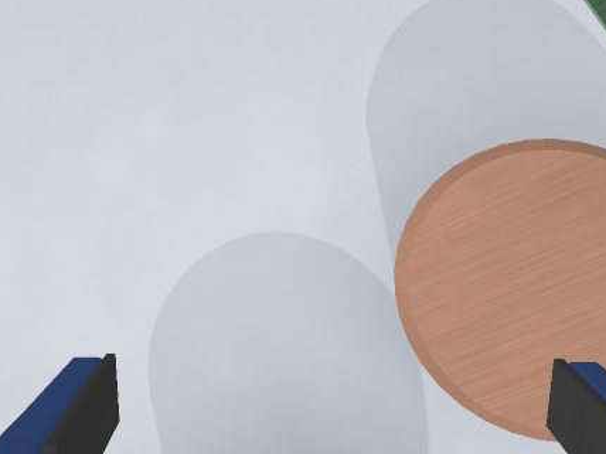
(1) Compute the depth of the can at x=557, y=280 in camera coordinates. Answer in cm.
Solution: About 14.2 cm from the camera.
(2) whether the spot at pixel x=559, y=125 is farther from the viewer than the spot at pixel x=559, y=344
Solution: Yes.
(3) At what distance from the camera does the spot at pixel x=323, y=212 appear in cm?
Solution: 19.0 cm.
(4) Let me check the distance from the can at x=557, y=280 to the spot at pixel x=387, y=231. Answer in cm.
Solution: Roughly 6.0 cm in a straight line.
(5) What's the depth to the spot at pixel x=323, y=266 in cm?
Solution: It's roughly 19.0 cm from the lens.
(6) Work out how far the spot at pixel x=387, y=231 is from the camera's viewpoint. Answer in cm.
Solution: Around 18.6 cm.
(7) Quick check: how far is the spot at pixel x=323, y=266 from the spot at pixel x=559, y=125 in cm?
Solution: ~9.8 cm
